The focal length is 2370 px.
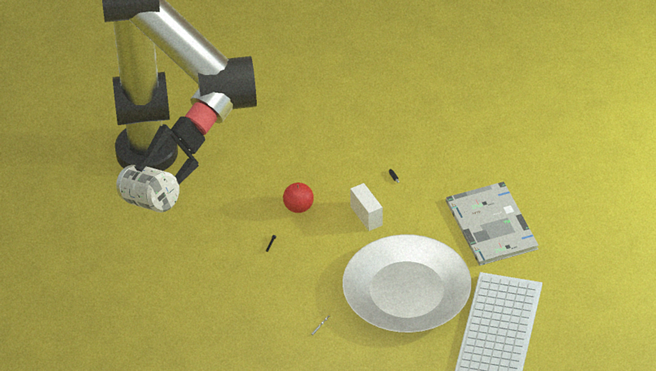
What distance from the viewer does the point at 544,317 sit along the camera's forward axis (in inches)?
189.11

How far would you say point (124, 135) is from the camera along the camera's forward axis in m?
5.13

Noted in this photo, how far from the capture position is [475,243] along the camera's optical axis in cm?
492.6

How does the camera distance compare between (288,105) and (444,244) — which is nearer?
(444,244)

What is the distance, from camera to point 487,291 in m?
4.83

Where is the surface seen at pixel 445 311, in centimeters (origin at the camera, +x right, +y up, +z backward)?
(23.8, -25.6, -479.9)

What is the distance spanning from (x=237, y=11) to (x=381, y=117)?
477 mm

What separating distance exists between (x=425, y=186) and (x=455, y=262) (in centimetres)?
23.9

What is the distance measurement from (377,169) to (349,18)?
480mm

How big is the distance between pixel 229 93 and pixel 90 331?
0.56 m

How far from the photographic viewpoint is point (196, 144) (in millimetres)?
4716

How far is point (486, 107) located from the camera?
5212mm

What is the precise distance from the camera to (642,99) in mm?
5221

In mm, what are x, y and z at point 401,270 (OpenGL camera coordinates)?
(152, -176, -4890)

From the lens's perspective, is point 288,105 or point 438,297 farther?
point 288,105

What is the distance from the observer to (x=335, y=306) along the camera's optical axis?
4833 millimetres
